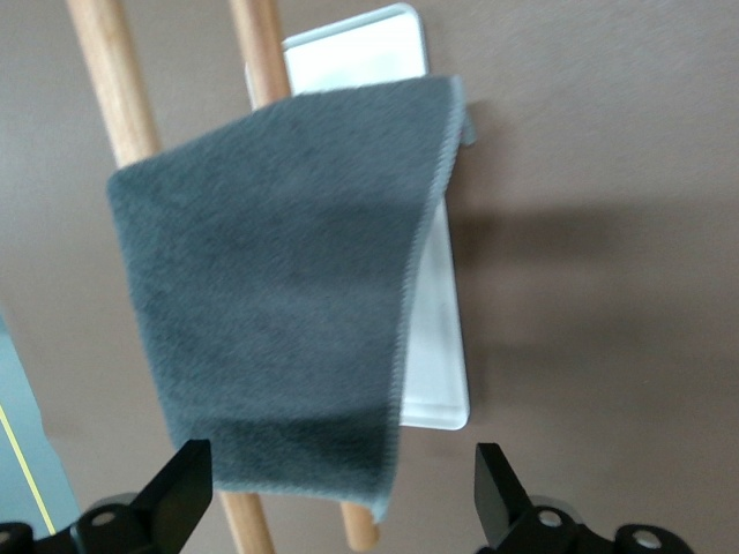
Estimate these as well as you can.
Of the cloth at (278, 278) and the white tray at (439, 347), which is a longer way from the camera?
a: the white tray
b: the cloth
a
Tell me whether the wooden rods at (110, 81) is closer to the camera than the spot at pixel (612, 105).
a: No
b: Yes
b
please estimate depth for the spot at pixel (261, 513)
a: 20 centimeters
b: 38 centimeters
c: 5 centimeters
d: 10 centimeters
a
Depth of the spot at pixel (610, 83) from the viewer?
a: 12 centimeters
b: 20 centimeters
b
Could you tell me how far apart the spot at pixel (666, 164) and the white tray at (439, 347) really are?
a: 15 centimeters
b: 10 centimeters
a
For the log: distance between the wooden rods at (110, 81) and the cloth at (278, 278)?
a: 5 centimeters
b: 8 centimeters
b
